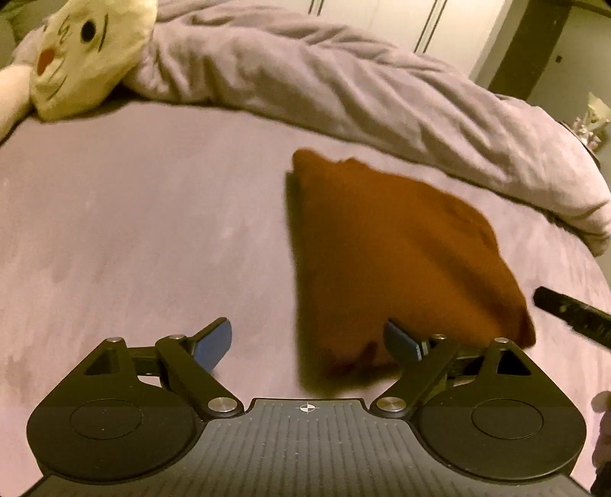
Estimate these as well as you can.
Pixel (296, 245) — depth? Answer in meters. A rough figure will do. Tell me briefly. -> 0.28 m from the camera.
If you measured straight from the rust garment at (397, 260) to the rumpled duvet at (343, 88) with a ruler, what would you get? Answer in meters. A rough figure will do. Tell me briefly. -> Straight line: 0.32 m.
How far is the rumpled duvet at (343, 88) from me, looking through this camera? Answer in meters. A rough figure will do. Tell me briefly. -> Somewhere near 0.39 m.
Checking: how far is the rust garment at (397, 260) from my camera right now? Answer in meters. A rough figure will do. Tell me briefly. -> I'd say 0.22 m.
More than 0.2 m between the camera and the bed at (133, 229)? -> Yes.
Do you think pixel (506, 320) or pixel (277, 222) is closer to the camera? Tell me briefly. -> Pixel (506, 320) is the nearer one.
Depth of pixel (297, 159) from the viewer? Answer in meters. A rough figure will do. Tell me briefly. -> Estimated at 0.33 m.
